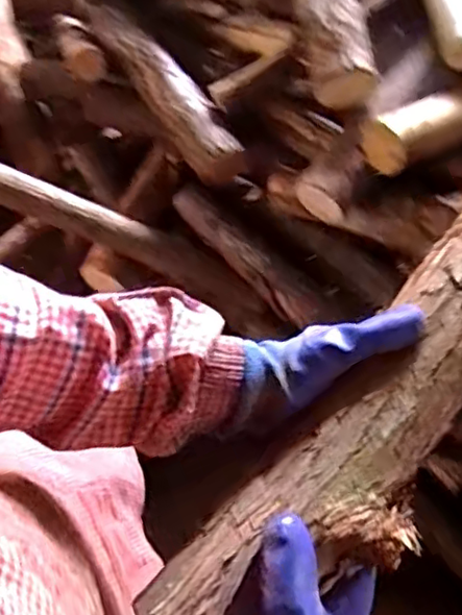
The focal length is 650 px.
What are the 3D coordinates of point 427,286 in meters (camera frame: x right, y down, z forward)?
(0.145, -0.016, 0.472)

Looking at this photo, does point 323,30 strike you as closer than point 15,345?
No

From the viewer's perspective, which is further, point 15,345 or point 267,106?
point 267,106

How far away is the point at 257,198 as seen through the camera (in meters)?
1.250

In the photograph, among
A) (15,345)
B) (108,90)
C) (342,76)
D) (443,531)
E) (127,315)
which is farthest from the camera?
(108,90)

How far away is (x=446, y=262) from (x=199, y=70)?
3.202 ft

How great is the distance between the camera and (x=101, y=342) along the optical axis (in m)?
0.407

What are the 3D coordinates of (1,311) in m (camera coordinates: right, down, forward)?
(-0.129, 0.002, 0.374)

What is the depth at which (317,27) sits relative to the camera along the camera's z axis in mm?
972

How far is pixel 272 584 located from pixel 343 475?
7.7 centimetres

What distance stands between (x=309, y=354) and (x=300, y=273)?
0.868m

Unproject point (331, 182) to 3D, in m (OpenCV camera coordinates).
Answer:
(0.144, -0.179, 0.914)

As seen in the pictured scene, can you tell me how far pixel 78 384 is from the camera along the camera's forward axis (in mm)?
407

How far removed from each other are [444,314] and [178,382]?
192 millimetres

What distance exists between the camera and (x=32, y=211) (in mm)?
1141

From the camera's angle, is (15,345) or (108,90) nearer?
(15,345)

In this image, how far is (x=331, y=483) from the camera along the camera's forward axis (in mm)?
411

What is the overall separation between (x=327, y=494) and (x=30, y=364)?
19.6cm

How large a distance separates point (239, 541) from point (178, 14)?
45.25 inches

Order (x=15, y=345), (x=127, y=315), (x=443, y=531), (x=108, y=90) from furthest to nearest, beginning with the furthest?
(x=108, y=90), (x=443, y=531), (x=127, y=315), (x=15, y=345)

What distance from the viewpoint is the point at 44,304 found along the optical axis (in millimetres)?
394

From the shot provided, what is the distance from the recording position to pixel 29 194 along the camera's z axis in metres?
1.101

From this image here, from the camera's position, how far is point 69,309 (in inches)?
15.72
